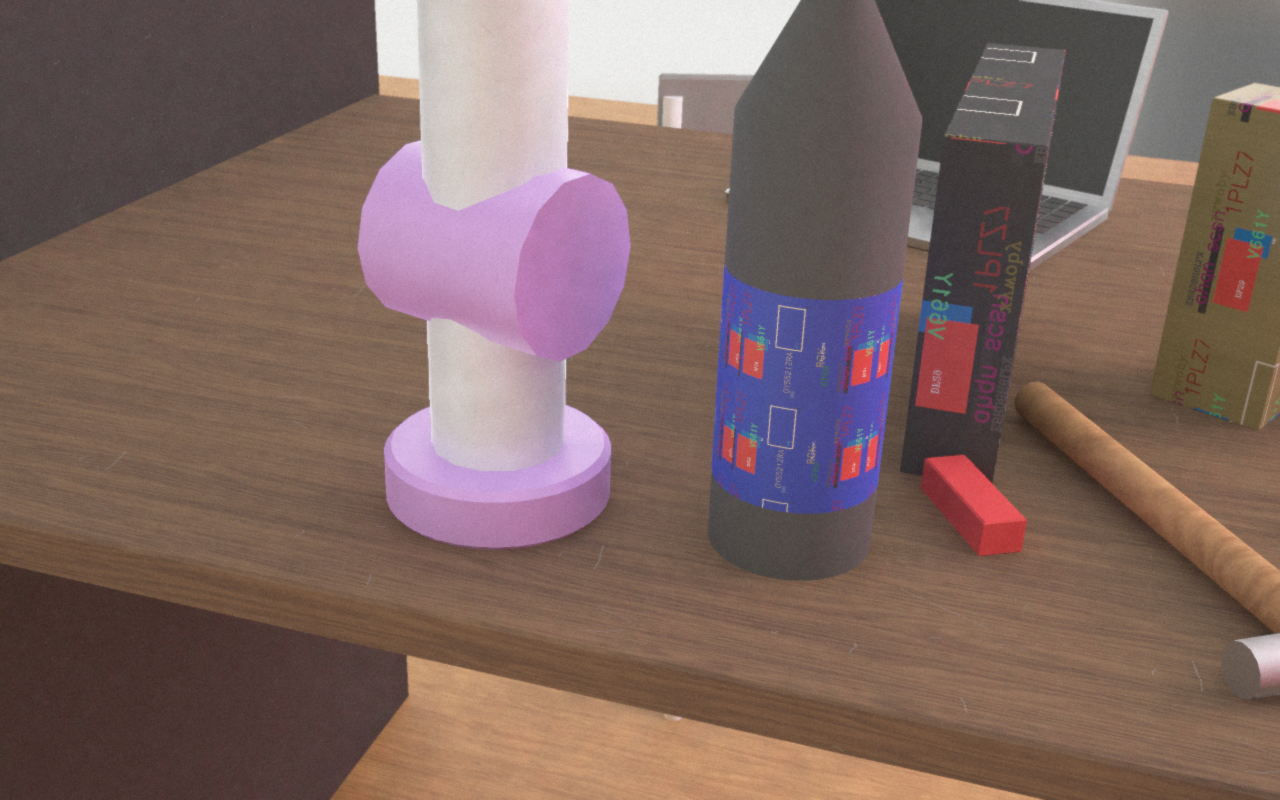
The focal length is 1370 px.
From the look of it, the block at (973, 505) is 74.1 cm from the camera.
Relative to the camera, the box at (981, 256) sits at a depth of 75.0 cm.
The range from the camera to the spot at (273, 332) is 97.6 cm.
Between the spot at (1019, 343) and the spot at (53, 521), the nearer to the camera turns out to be the spot at (53, 521).
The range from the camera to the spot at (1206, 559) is 71.1 cm.
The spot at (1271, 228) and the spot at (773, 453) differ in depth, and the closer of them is the spot at (773, 453).
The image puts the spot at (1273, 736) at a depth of 60.6 cm.
